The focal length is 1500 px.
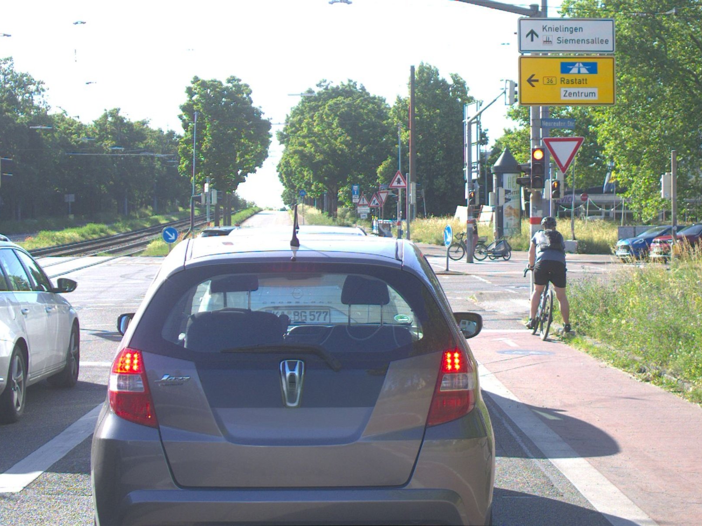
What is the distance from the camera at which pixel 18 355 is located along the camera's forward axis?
37.6 ft

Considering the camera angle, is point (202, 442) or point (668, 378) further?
point (668, 378)

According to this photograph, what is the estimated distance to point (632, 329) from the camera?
701 inches

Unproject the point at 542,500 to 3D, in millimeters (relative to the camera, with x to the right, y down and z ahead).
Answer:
(1114, 1373, 8743)

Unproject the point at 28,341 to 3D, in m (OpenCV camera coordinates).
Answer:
(-2.54, 0.61, 11.86)

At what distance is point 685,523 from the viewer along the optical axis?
26.4 feet

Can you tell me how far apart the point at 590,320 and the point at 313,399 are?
624 inches

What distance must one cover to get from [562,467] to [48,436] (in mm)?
3948

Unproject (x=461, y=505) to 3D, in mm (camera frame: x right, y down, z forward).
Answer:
(435, 950, 5922)

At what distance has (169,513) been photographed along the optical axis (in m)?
5.87

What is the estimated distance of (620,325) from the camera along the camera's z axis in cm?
1859

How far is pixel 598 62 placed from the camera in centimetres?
3002

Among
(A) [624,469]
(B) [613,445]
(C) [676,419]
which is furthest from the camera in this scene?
(C) [676,419]

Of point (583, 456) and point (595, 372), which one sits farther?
point (595, 372)

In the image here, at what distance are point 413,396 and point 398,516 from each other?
0.46m

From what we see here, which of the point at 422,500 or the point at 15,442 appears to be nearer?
the point at 422,500

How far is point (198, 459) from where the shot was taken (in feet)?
19.3

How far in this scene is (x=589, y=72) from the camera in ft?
98.5

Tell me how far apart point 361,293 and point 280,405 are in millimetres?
1584

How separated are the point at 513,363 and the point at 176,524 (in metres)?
11.9

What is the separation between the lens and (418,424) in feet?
19.2

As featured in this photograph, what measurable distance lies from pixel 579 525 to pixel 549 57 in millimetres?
22788

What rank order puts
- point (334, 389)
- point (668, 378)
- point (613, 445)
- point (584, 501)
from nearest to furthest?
point (334, 389) < point (584, 501) < point (613, 445) < point (668, 378)
